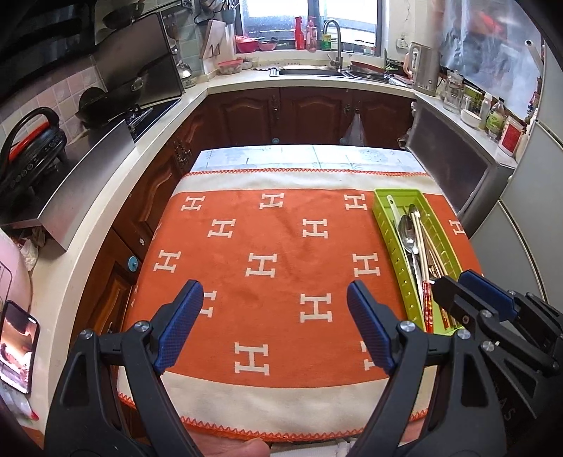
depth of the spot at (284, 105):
94.3 cm.
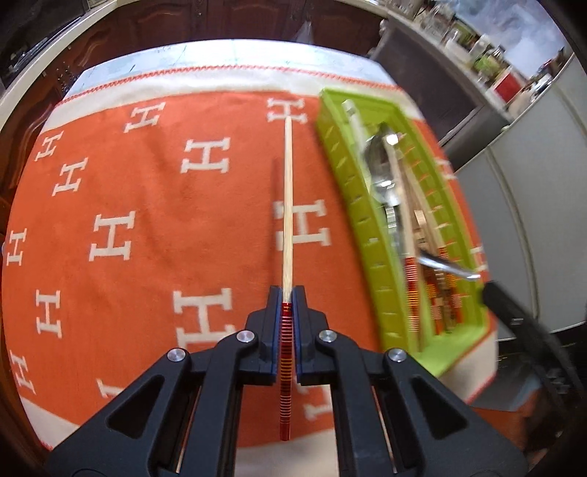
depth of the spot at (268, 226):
19.0 cm.
